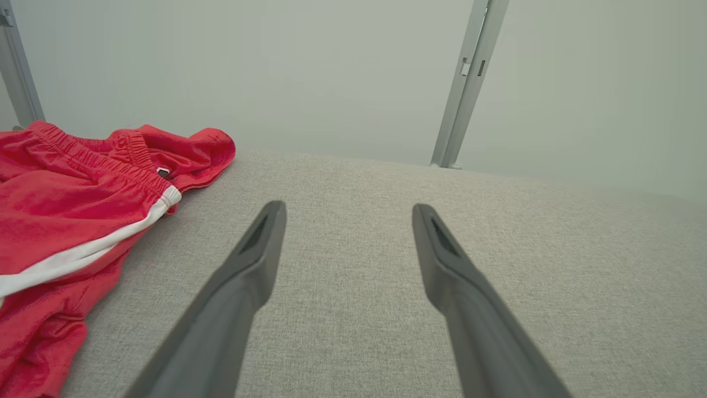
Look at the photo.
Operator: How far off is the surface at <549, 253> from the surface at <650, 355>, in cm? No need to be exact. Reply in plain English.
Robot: The surface at <650, 355> and the surface at <549, 253> are 11 centimeters apart.
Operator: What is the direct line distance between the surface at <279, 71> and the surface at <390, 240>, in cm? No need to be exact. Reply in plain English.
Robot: Straight-line distance, the surface at <279, 71> to the surface at <390, 240>: 44 centimeters.
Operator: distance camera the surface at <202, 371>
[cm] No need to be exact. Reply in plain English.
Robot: Relative to the camera, the surface at <202, 371> sits at a depth of 6 centimeters.
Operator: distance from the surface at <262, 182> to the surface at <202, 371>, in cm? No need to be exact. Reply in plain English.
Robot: The actual distance between the surface at <262, 182> and the surface at <202, 371> is close to 31 centimeters.
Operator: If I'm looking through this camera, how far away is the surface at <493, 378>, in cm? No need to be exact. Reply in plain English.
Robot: In this image, the depth of the surface at <493, 378> is roughly 6 centimeters.
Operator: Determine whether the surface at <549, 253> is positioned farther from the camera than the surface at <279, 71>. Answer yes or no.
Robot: no
